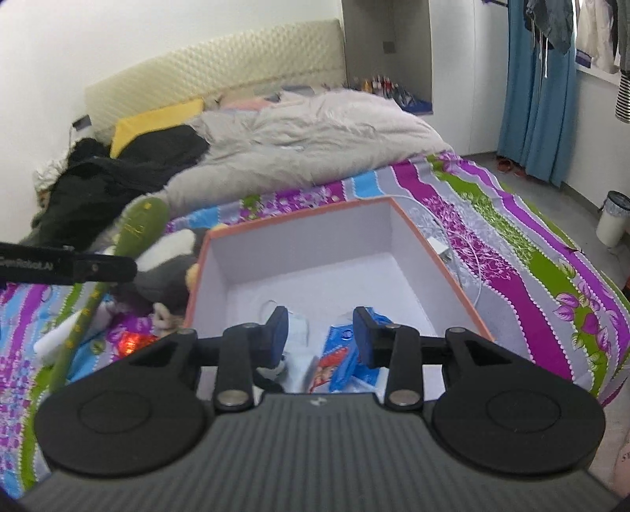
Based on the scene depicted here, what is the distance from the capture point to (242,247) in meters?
0.470

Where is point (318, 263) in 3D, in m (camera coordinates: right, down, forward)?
(-0.002, 0.035, 0.515)

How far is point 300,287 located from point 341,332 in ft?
0.423

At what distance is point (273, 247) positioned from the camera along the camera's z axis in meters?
0.481

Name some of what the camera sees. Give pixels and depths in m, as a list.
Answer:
- striped bedsheet (512,252): 0.469 m

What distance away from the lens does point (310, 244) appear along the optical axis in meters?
0.491

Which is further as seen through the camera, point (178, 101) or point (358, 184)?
point (178, 101)

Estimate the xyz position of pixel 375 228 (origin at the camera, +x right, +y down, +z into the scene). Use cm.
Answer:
(9.5, -2.5, 49.0)

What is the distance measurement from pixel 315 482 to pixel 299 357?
32.1 cm

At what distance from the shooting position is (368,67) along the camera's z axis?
69.76 inches

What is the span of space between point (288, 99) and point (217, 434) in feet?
4.472

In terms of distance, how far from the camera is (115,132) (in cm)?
144.3

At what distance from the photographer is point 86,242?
1.948ft

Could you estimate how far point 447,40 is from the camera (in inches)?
53.39

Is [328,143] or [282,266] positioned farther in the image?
[328,143]

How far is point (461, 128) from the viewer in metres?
1.780

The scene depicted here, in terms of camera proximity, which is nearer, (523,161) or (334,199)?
(334,199)

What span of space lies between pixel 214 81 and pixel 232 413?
78.16 inches
